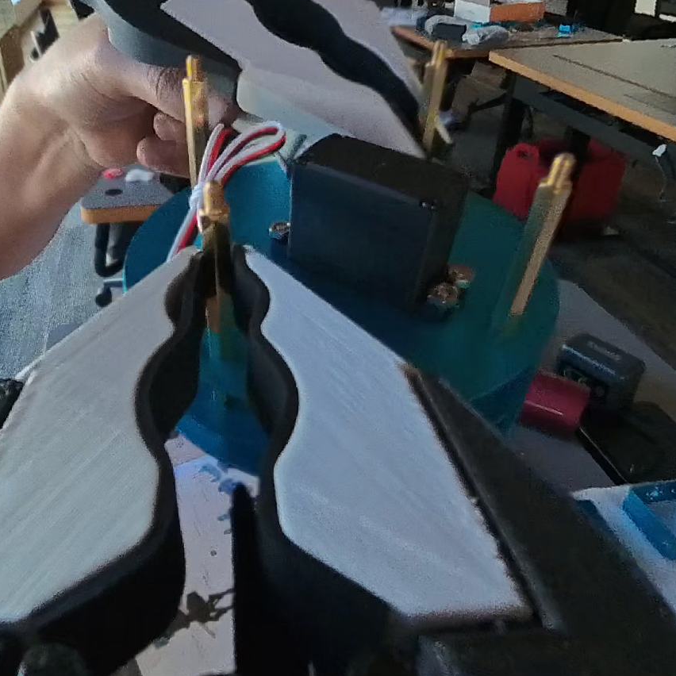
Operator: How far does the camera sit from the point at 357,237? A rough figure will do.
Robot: 16 centimetres
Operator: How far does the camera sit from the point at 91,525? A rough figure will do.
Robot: 7 centimetres
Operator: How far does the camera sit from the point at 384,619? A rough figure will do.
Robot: 7 centimetres
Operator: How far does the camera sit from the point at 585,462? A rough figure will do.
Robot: 70 centimetres
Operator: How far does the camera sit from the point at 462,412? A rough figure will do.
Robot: 9 centimetres
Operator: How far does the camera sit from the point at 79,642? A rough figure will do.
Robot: 6 centimetres
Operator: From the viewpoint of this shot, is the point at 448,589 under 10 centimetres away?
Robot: Yep
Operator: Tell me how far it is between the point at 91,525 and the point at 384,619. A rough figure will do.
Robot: 3 centimetres
